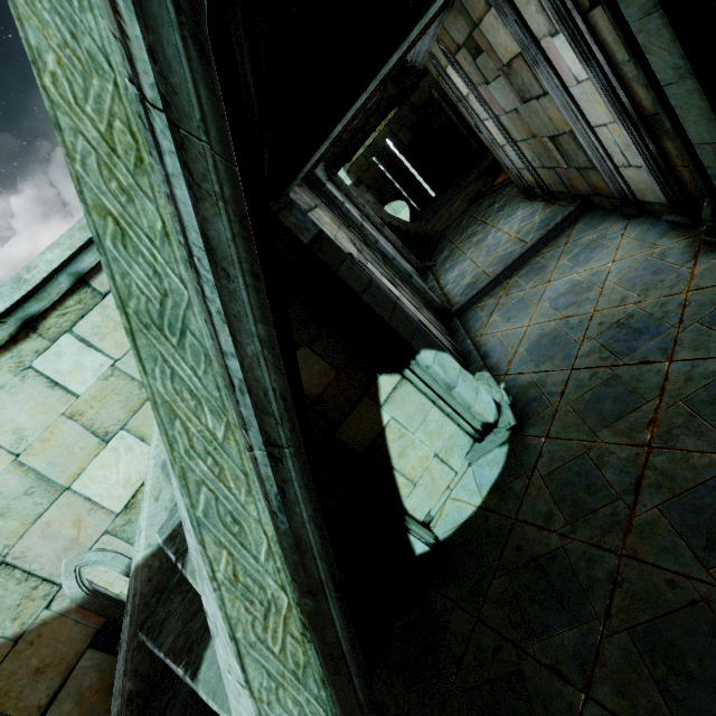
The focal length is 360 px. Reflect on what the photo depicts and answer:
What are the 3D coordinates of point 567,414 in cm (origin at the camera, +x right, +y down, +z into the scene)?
(226, 61, 386)

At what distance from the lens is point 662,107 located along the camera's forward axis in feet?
10.8

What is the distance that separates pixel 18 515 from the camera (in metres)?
2.52

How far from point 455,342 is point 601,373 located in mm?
2703

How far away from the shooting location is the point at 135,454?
297cm

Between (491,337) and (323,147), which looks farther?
(491,337)

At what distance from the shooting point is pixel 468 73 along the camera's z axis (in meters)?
6.52

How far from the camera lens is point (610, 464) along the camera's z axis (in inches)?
125

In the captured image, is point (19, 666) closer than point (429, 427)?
Yes

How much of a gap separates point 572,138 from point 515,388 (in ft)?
12.4

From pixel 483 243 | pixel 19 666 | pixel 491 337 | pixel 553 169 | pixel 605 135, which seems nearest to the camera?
pixel 19 666

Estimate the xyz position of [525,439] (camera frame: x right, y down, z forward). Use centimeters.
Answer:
(190, 92, 406)

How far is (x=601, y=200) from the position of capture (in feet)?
19.3

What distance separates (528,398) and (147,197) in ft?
14.9

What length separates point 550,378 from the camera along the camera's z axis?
14.3 ft

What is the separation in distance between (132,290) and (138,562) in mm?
2532

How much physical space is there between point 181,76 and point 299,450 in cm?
107

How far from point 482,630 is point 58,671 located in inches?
124

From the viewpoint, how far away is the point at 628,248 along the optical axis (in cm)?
486

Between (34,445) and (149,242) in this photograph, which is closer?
(149,242)

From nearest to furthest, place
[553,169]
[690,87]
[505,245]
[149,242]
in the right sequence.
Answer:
[149,242]
[690,87]
[553,169]
[505,245]

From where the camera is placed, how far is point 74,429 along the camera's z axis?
110 inches

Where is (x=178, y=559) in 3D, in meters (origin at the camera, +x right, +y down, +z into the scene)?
(-0.91, 1.03, 1.82)
